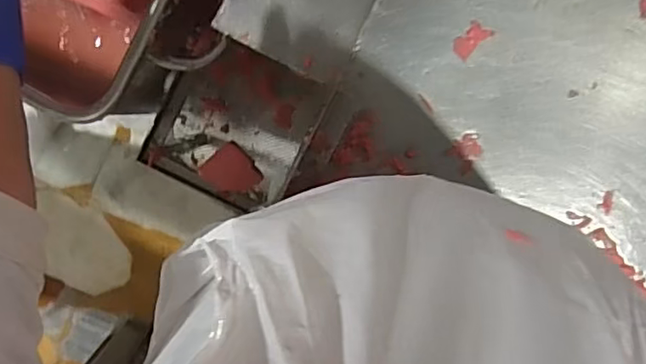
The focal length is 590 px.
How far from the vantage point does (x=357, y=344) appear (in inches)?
9.19

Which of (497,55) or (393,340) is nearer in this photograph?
(393,340)

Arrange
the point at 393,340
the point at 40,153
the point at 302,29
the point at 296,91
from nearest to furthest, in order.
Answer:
the point at 393,340 → the point at 302,29 → the point at 296,91 → the point at 40,153

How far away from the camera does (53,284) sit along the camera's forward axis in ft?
4.43

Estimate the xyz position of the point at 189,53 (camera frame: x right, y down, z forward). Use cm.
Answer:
(-19.4, -18.7, 86.0)

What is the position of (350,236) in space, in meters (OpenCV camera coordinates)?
(0.014, 0.028, 0.304)

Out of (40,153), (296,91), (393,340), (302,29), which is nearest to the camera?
(393,340)

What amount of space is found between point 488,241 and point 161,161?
646 mm

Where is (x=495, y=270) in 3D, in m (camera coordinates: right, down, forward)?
(0.089, 0.046, 0.304)

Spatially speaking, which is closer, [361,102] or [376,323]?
[376,323]

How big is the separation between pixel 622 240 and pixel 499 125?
19.3cm

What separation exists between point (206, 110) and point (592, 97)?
539mm

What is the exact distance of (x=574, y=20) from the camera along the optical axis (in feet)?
2.13

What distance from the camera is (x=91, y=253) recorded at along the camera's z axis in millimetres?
1385

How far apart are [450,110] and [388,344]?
0.45 meters

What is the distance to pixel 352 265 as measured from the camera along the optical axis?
284 millimetres

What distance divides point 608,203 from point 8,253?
0.59m

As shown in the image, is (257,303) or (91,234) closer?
(257,303)

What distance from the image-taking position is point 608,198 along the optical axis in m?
0.66

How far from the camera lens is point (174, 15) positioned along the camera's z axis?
0.84 meters

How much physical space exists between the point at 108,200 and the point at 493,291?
1209 millimetres

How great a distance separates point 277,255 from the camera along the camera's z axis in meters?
0.29

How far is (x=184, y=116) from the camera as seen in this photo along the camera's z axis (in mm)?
900
